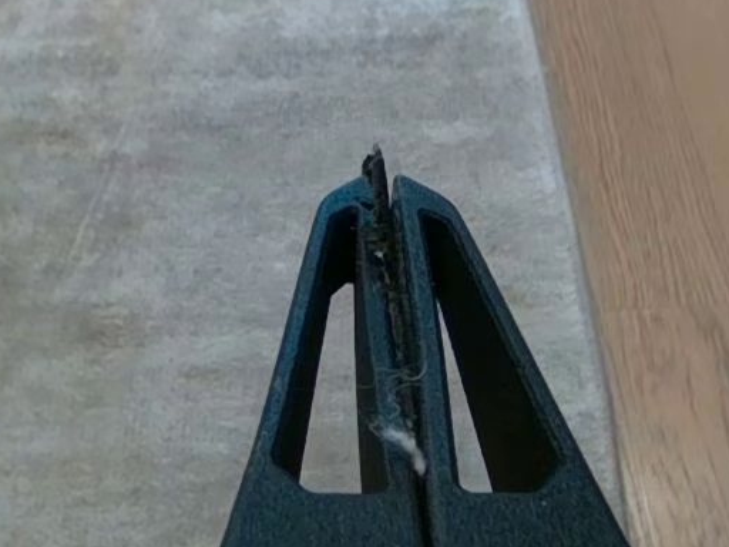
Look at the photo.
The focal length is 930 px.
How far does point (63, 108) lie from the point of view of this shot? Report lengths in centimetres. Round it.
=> 97 cm
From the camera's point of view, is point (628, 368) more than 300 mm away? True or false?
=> true
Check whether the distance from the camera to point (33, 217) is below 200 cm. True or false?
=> true
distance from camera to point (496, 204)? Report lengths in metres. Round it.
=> 0.91 m
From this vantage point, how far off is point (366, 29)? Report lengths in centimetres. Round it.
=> 104 cm
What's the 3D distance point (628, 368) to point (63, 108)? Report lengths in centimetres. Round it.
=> 63 cm
